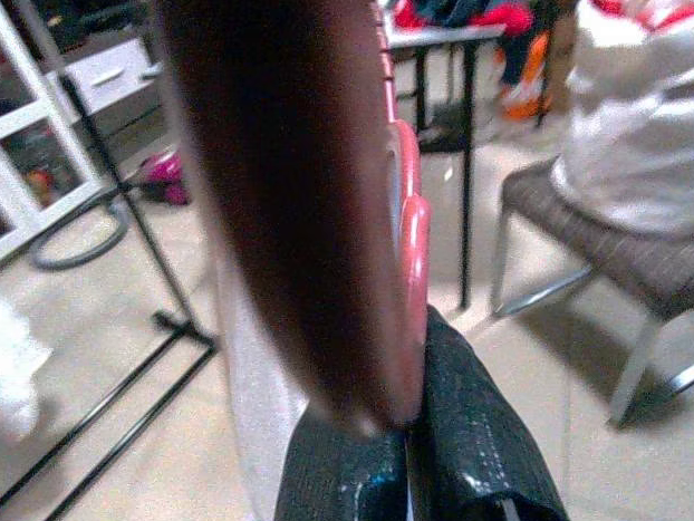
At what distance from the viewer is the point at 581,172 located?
754 mm

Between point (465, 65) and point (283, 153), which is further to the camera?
point (465, 65)

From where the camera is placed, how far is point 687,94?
1.930 feet

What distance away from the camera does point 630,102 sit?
2.084ft

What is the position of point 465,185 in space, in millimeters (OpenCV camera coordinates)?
(258, -160, 967)

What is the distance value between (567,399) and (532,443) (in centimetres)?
101.3

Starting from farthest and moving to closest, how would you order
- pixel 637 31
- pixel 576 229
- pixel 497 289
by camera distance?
pixel 497 289 > pixel 576 229 > pixel 637 31

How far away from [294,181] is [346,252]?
0.016 meters

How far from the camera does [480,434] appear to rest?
6.0 cm

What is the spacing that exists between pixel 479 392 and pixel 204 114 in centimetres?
5.5

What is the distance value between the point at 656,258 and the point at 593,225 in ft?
0.369

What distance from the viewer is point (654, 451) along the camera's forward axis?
2.773 feet

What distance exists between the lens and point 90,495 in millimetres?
912

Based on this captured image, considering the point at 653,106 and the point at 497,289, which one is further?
the point at 497,289

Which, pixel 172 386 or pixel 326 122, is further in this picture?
pixel 172 386

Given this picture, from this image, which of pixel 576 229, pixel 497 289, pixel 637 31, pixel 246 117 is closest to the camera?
pixel 246 117

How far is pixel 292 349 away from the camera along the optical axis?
0.076 metres

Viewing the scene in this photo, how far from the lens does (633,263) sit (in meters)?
0.716

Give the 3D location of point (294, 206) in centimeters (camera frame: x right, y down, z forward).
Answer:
(-0.8, -0.8, 6.9)

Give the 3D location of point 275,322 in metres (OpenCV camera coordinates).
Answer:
(-0.012, 0.011, 0.078)

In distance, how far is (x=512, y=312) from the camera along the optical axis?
113.6 cm

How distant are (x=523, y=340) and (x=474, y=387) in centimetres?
109.4
